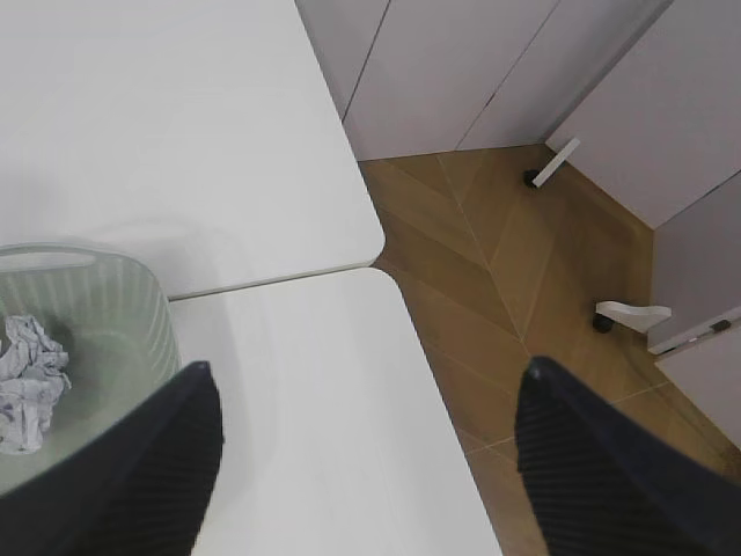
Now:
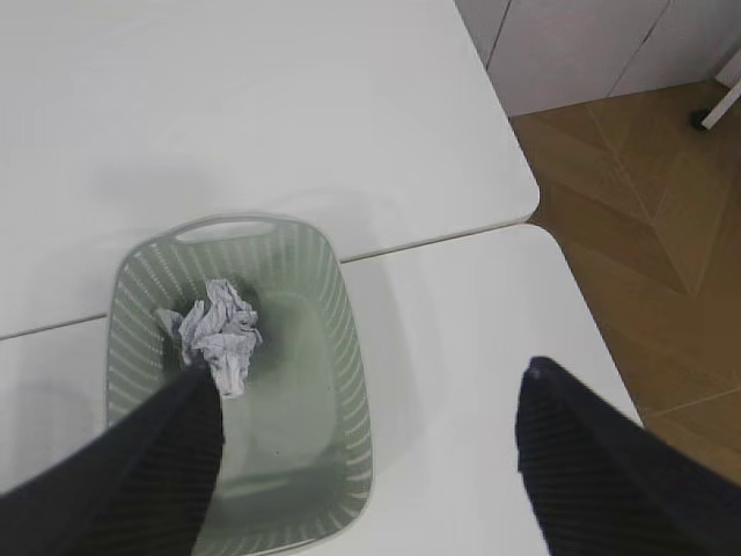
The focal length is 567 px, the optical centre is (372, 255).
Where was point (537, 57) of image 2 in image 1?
[394, 106]
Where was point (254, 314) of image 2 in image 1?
[64, 356]
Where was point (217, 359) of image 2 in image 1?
[11, 409]
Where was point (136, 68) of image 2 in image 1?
out of view
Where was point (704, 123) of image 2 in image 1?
[534, 181]
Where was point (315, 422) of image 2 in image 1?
hidden
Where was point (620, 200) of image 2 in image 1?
[462, 246]
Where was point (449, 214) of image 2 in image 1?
[295, 254]
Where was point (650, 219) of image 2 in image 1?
[487, 264]
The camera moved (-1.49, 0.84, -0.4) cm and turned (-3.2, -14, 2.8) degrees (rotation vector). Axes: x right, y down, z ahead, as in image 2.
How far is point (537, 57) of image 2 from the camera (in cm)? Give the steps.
Match in image 1: (394, 106)
Lens distortion: small
Corrected for the turn = (394, 106) rotated by (3.2, 14, -2.8) degrees = (530, 60)
Disparity in x = 530 - 537 = -7 px, too small to triangulate
Estimated depth: about 123.9 cm
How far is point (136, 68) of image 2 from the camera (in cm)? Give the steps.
Match in image 1: out of view, so can't triangulate
Estimated depth: about 56.3 cm
